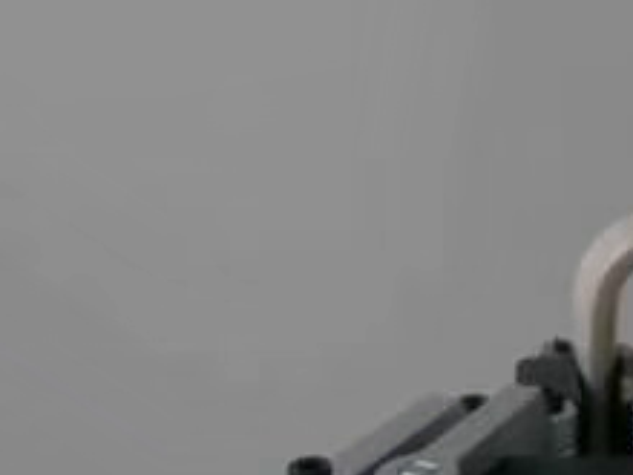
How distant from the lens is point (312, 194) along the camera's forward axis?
0.614m

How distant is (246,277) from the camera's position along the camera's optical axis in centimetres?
64.4

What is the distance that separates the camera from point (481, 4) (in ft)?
1.792

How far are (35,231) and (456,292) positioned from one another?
0.942ft

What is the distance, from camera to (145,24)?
0.629 meters

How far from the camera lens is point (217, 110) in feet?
2.049

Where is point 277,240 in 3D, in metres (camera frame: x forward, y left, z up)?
(0.630, 0.022, -0.001)

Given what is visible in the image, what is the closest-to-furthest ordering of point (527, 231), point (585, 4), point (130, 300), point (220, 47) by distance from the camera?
point (585, 4), point (527, 231), point (220, 47), point (130, 300)

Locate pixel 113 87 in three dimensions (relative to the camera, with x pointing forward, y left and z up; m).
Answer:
(0.647, 0.126, 0.097)

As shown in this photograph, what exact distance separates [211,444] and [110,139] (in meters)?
0.212

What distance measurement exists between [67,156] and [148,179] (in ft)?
0.188

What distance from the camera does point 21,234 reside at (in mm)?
696

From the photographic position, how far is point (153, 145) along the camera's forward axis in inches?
25.44

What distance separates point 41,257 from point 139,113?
12.4 centimetres

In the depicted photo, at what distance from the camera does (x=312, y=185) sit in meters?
0.613

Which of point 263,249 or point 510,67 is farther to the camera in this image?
point 263,249

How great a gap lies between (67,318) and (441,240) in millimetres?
266

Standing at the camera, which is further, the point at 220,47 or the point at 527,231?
the point at 220,47

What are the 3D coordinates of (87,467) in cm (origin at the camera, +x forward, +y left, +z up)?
(71.6, 14.9, -15.4)

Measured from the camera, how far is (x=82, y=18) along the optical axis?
2.110 ft

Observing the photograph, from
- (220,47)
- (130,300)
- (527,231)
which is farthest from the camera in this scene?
(130,300)

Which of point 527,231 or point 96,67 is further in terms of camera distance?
point 96,67

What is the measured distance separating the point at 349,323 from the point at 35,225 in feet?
0.732
